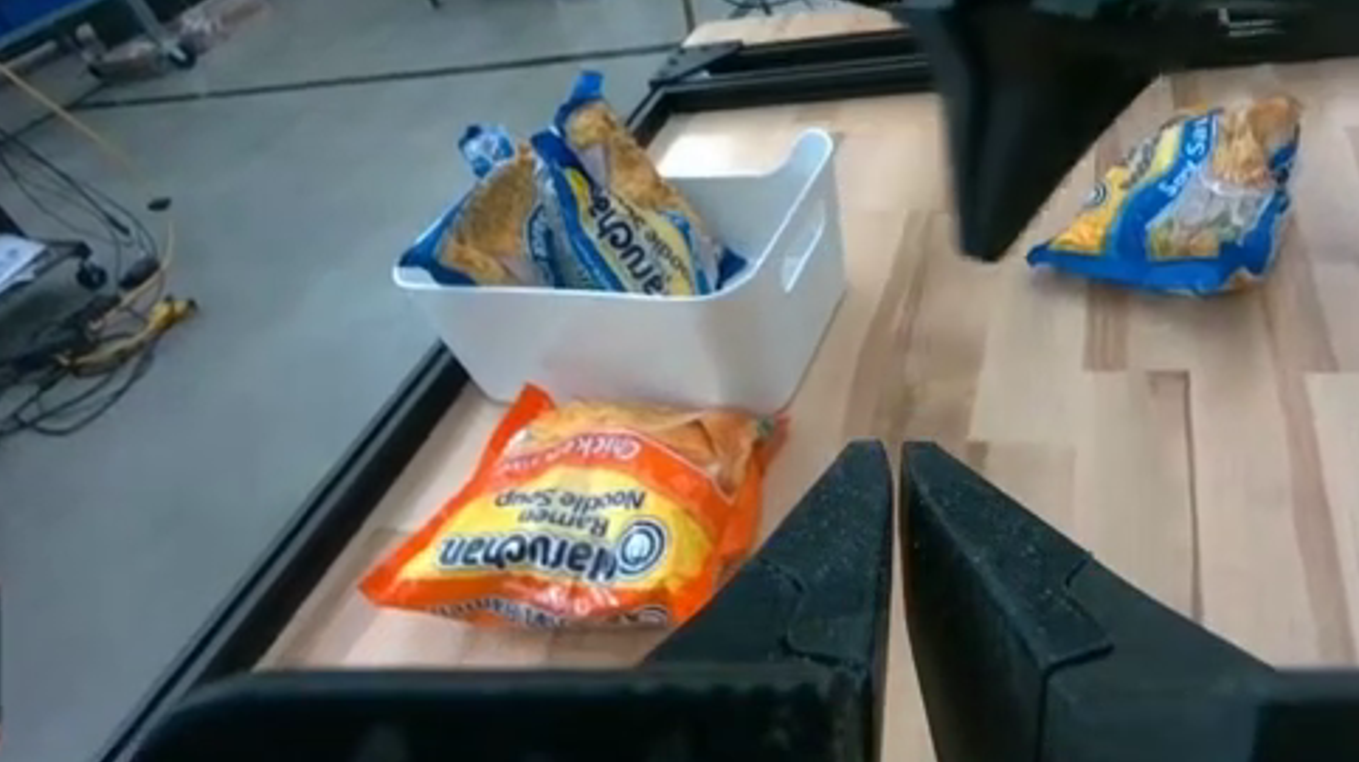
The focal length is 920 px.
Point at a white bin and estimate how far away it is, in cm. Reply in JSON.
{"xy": [693, 352], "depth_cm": 38.0}
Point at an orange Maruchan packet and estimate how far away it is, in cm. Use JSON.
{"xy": [592, 532], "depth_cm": 34.0}
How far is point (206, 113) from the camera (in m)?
3.748
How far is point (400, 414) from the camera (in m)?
0.451
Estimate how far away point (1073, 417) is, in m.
0.377
